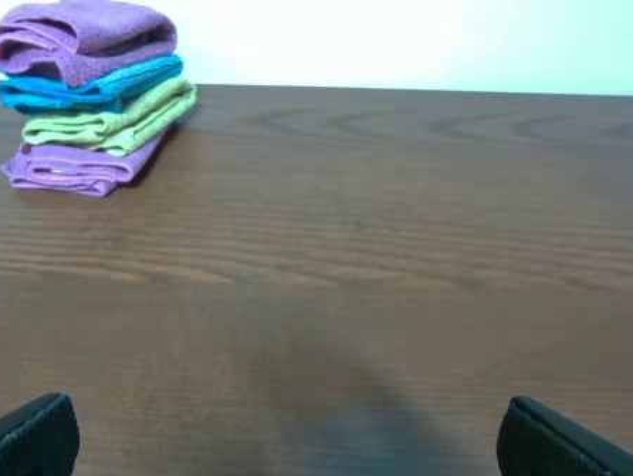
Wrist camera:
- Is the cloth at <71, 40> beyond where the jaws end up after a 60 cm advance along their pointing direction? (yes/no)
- no
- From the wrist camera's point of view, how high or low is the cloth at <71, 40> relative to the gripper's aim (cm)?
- Nudge it 6.6 cm up.
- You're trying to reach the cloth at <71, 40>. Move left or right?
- That's left.
